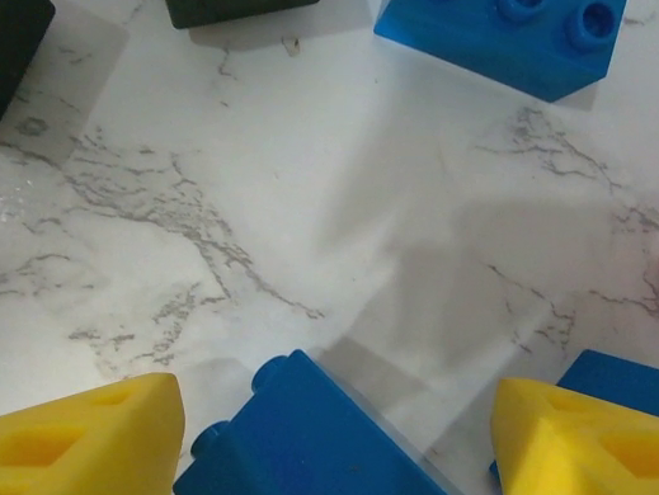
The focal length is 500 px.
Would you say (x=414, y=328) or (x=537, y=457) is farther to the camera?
(x=414, y=328)

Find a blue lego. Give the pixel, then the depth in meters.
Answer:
[321,482], 0.088 meters

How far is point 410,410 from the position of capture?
0.376 ft

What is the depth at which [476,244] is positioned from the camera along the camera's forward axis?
0.385 feet

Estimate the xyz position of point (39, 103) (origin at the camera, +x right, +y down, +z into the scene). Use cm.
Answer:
(-6.0, -3.0, 10.2)

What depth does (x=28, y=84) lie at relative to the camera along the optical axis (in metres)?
0.10

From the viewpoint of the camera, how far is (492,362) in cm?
11.8

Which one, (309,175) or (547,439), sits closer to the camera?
(547,439)

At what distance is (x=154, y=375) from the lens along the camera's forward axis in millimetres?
89

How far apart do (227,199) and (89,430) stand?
5.4 centimetres

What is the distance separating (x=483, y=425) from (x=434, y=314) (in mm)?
29

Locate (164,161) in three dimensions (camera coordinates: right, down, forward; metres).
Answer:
(-0.035, -0.018, 0.106)

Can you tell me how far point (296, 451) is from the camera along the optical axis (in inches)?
3.54

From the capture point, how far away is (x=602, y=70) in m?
0.10

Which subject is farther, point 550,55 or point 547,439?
point 550,55

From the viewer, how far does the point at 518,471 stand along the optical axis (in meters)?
0.08

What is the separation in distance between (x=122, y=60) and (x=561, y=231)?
10.8cm

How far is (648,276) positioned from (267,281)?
0.10 meters
